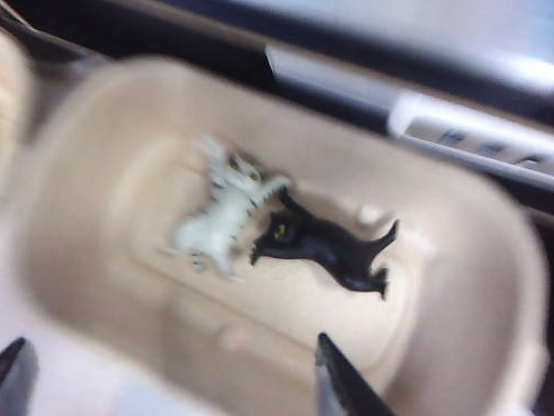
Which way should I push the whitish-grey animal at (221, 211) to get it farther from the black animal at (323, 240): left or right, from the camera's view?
Left.
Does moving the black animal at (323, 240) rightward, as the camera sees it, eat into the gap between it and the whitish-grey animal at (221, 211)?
No.
